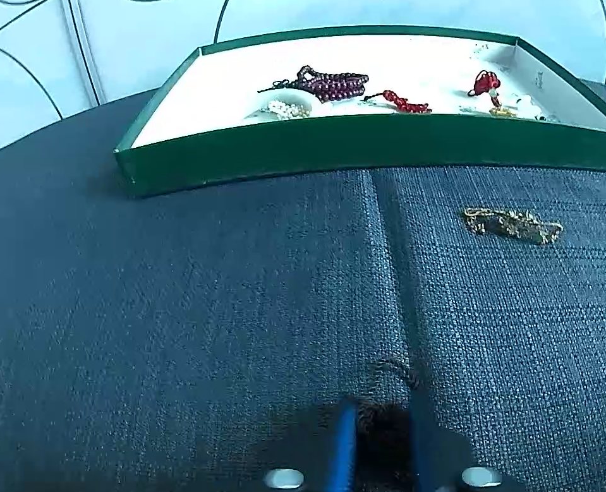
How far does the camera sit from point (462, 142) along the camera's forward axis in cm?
20.0

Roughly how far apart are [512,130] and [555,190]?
45 millimetres

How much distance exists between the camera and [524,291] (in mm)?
146

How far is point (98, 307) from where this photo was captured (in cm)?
17.0

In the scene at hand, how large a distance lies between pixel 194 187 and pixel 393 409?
17.0cm

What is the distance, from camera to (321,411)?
12.2 centimetres

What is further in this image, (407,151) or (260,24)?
(260,24)

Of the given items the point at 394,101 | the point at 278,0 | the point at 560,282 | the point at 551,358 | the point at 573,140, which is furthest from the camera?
the point at 278,0

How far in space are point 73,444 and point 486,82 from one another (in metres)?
0.34

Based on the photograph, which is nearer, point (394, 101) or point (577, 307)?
point (577, 307)

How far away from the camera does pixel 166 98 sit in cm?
27.7

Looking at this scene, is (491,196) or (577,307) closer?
(577,307)

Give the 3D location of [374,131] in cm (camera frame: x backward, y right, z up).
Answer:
(-19.8, 3.6, 6.2)

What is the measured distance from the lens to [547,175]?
0.664 feet

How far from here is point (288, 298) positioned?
15.8cm

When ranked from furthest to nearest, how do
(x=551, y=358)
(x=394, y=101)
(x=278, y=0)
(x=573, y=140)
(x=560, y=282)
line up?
(x=278, y=0), (x=394, y=101), (x=573, y=140), (x=560, y=282), (x=551, y=358)

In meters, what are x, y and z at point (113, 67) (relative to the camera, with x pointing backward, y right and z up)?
(-0.398, -0.240, 0.223)

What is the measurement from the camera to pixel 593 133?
0.18 m

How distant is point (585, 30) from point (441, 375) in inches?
18.96

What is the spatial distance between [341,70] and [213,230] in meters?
0.22

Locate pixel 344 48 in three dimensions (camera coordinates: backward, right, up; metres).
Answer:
(-0.352, 0.032, 0.200)

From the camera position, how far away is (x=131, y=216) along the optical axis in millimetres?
216

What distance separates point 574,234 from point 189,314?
19.3 centimetres
